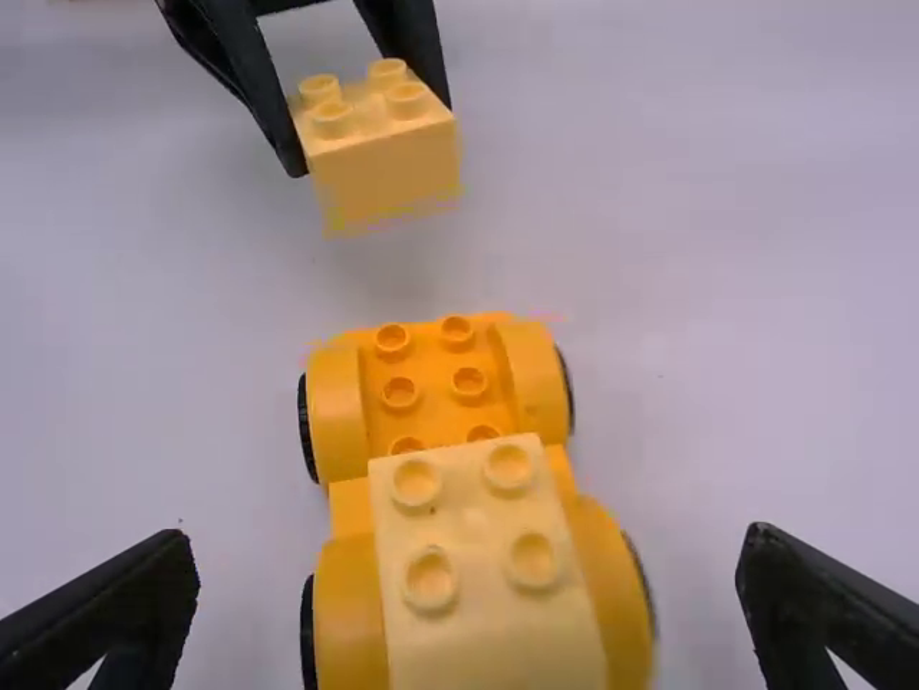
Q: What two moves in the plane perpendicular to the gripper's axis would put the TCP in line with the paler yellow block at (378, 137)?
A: Left by 1.8 centimetres and up by 6.2 centimetres
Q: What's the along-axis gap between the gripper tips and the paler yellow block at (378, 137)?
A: About 5.0 centimetres
